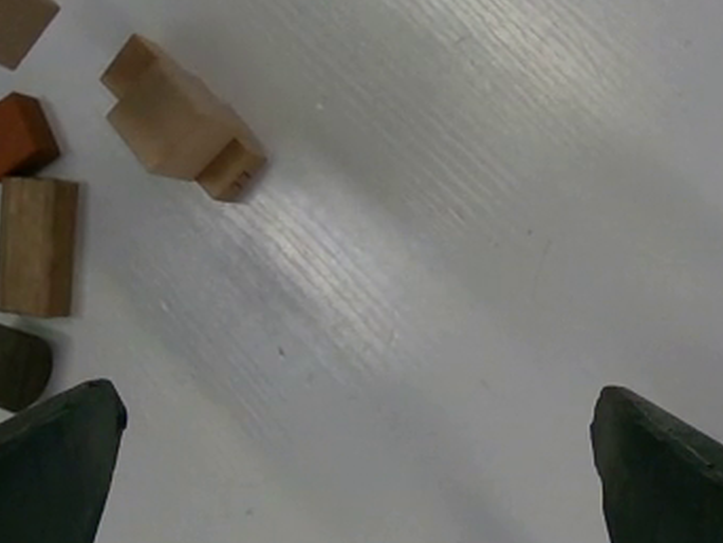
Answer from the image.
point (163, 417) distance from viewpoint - 13.8 in.
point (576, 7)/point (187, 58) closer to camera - Point (576, 7).
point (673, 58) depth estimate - 11.1 in.
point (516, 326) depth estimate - 11.8 in.
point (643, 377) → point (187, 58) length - 8.7 in.
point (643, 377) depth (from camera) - 11.2 in.
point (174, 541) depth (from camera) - 13.8 in.
